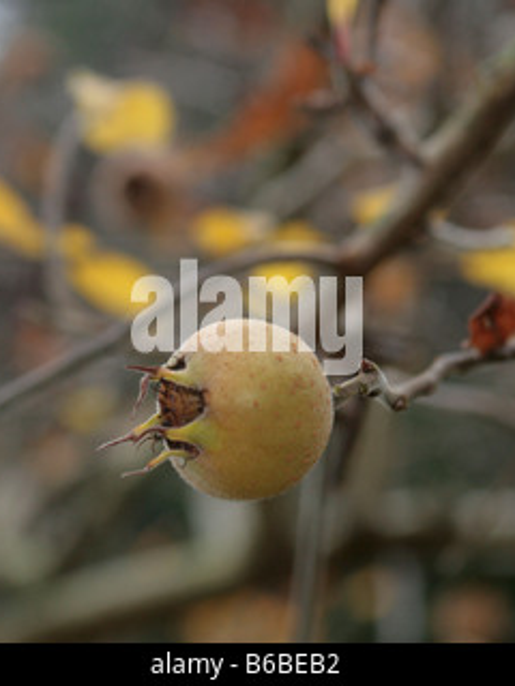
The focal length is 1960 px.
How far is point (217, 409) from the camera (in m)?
0.291
